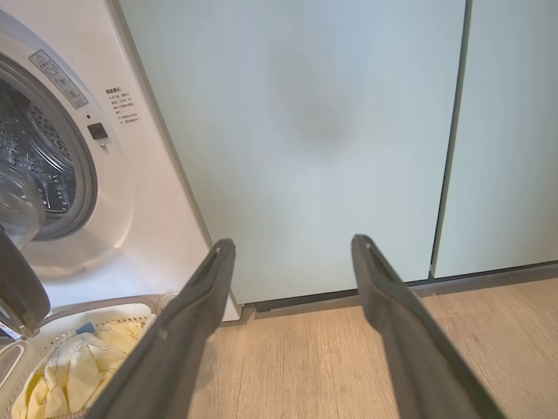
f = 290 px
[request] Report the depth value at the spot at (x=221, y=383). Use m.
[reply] 0.567 m
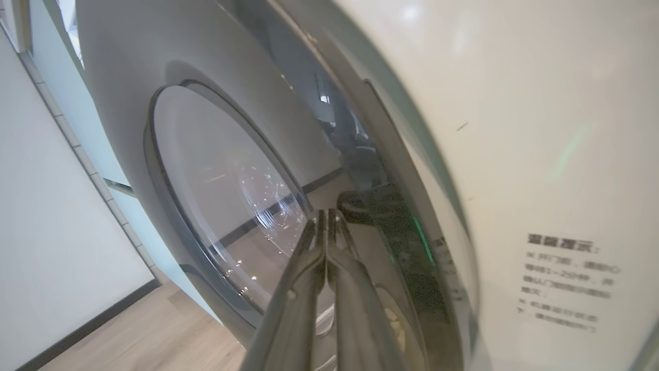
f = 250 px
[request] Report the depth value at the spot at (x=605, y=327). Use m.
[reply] 0.081 m
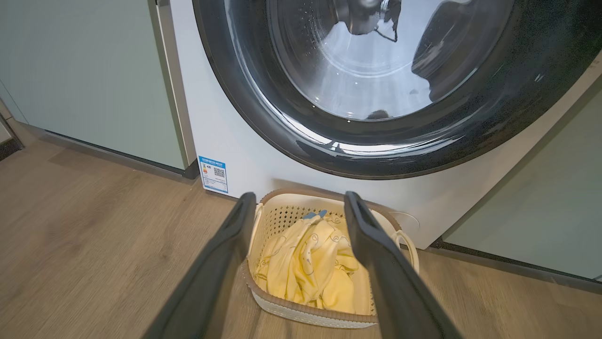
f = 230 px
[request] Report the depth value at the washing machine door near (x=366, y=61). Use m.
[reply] 0.338 m
